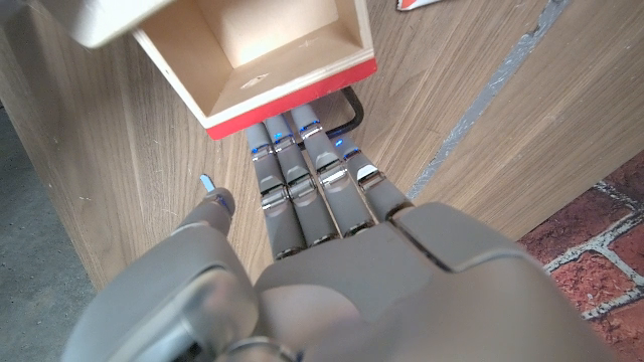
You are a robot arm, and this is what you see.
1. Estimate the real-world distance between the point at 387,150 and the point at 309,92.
about 6.9 in
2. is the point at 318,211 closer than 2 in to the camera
nope
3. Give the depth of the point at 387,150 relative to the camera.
about 11.1 in
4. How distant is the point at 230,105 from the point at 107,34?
about 2.3 in
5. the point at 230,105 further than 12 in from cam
nope
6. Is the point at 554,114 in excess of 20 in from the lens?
nope
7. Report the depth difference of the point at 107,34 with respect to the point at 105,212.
about -8.8 in
